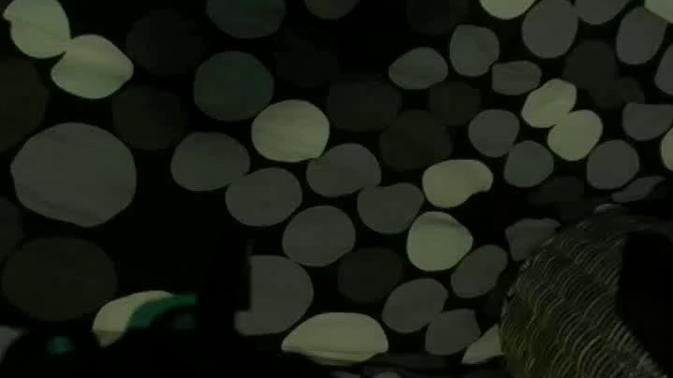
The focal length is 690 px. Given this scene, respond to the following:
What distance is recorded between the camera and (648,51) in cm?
52.2

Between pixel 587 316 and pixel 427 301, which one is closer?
pixel 587 316

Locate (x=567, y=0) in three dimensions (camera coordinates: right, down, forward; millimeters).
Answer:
(165, -135, 498)

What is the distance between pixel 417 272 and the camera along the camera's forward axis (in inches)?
21.99

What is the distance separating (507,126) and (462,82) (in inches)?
2.01

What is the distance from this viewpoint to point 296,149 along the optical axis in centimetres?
50.2

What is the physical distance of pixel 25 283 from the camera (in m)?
0.507

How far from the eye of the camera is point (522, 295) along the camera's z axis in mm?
564

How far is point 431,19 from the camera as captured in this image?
48.4 cm

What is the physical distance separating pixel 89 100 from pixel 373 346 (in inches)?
11.80

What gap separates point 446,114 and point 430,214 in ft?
0.267

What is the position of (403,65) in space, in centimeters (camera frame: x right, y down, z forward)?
(4.8, -8.9, 49.2)

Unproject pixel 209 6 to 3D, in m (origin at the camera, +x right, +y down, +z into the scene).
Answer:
(-0.086, -0.123, 0.457)

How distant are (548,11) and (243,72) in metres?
0.222

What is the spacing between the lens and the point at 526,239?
564 mm

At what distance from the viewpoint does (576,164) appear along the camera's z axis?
0.547 metres

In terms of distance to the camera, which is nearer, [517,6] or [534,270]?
[517,6]

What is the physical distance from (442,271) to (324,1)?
236 millimetres

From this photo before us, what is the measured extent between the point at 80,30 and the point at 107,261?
0.172 metres

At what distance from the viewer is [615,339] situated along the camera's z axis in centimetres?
45.9
